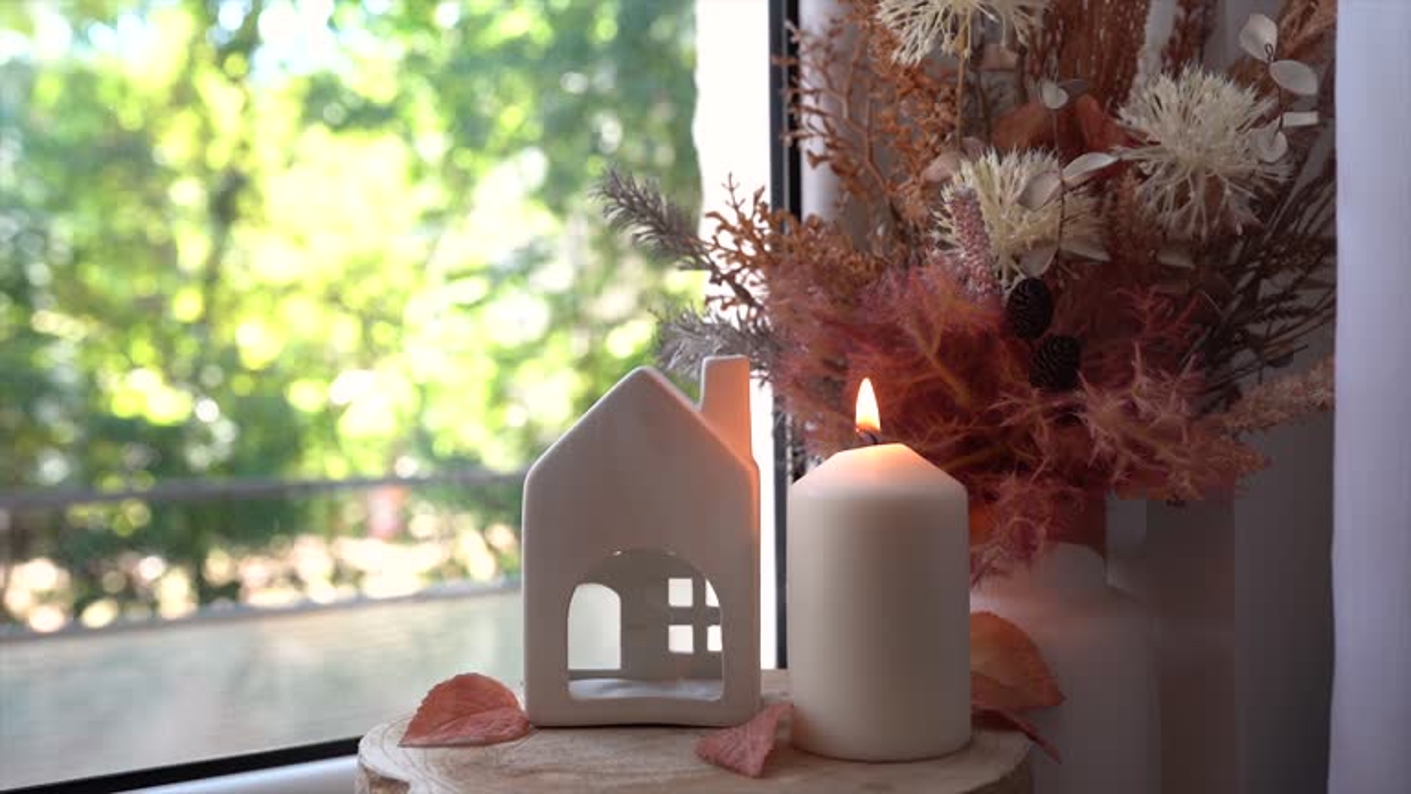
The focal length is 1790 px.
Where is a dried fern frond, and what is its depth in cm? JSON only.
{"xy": [671, 234], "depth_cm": 86.7}
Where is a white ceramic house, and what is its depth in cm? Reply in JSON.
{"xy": [649, 552], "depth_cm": 80.1}
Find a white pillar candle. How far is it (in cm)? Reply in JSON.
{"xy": [877, 605], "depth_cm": 72.0}
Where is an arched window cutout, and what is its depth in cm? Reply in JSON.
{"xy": [645, 631], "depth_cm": 79.5}
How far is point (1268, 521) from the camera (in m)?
0.898
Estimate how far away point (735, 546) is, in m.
0.758
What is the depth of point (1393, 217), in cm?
70.6
